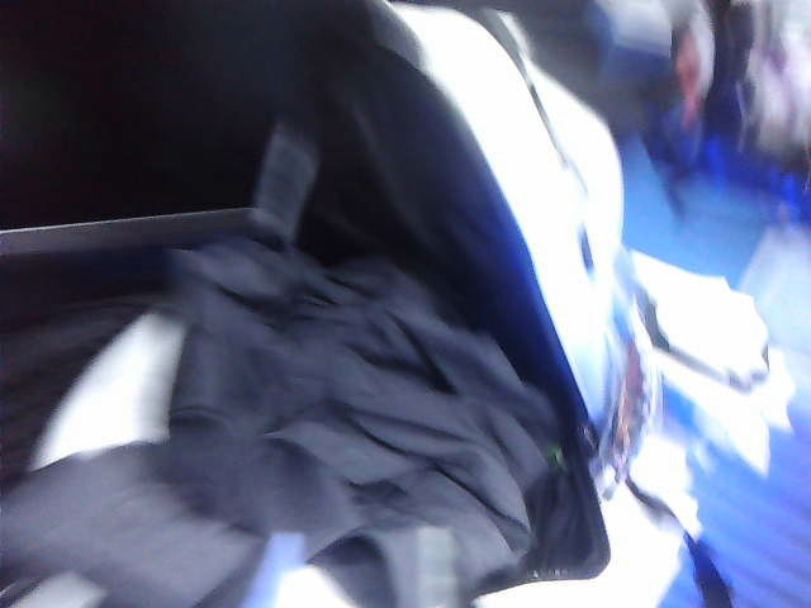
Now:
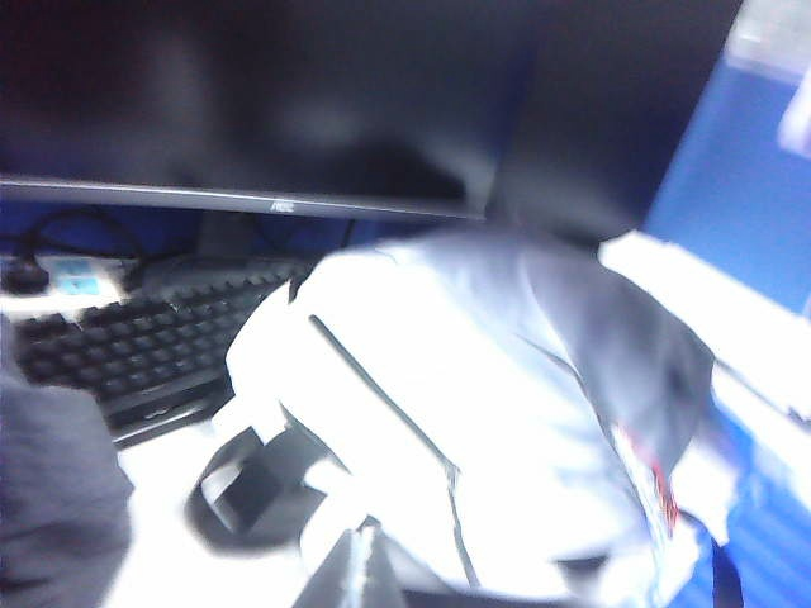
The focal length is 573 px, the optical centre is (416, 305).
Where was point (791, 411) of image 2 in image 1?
[730, 376]
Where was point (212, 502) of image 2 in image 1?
out of view
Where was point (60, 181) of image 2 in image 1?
out of view
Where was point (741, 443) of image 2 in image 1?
[683, 421]
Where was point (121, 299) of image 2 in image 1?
out of view
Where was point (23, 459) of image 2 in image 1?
out of view
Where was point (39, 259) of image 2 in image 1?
out of view
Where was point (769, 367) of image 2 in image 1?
[695, 337]
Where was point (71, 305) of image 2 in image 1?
out of view
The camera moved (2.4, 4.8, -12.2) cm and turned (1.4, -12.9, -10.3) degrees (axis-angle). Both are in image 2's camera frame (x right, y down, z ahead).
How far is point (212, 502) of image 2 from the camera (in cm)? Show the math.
Match in image 1: out of view, so can't triangulate
Depth by eye ≈ 40.5 cm
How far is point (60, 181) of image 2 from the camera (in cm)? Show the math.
Match in image 1: out of view, so can't triangulate
Depth by eye ≈ 45.3 cm
